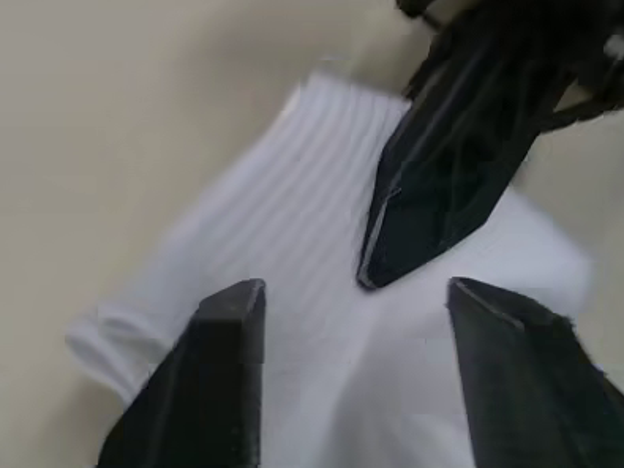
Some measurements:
Range to the point at (x=179, y=106)? Report lengths in cm. 19.4 centimeters
Estimate the distance from the camera to the point at (x=190, y=438). Report lengths in cm. 6.4 centimeters
distance camera the point at (x=343, y=399)
Report lengths in cm. 12.6 centimeters
For this image, determine the depth of the point at (x=430, y=166). Report lengths in cm. 14.1 centimeters
How long would a straight line from the point at (x=343, y=399) to the point at (x=468, y=22) be? Report lengths in cm. 9.5 centimeters
